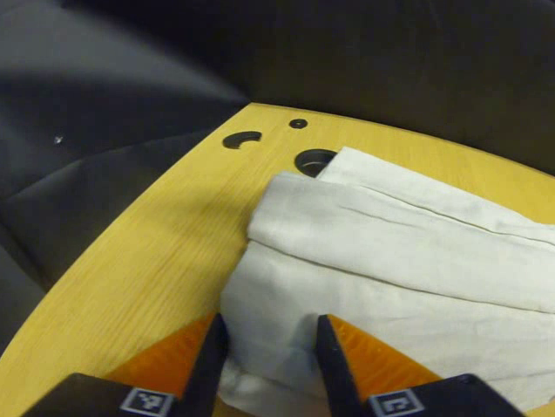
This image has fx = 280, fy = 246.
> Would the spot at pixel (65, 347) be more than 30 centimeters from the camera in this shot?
no
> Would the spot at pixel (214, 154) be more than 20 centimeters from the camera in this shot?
yes
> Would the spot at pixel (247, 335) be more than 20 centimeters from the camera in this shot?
no
